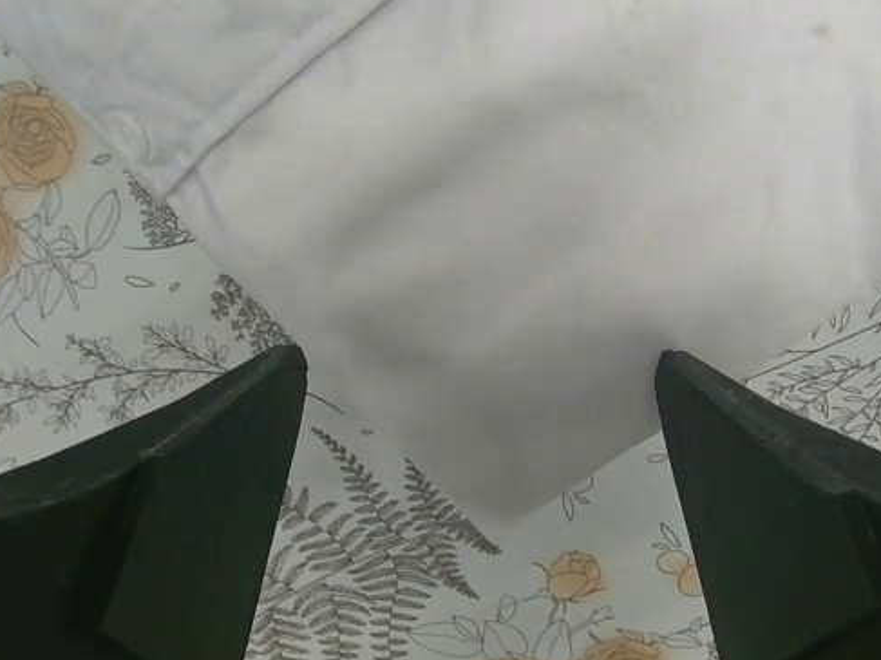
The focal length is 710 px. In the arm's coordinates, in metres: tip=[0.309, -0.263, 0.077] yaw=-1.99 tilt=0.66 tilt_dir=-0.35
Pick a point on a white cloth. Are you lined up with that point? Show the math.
White cloth: at (710, 76)
Going straight down, the gripper lands at: (480, 356)
Error right in the picture ~ 0.044 m
Error up in the picture ~ 0.059 m
Picture right, in the arm's axes = (cos(yaw), sin(yaw)) = (cos(-1.99), sin(-1.99)) = (-0.407, -0.913)
Picture up, in the arm's axes = (-sin(yaw), cos(yaw)) = (0.913, -0.407)
Move = error right * picture right + error up * picture up = 0.044 * (-0.407, -0.913) + 0.059 * (0.913, -0.407) = (0.036, -0.064) m
Goal = tip + move = (0.309, -0.263) + (0.036, -0.064) = (0.345, -0.327) m
Length of the move = sqrt(0.036**2 + (-0.064)**2) = 0.073 m
Lined up (within 0.02 m)? 0.073 >= 0.02, so no
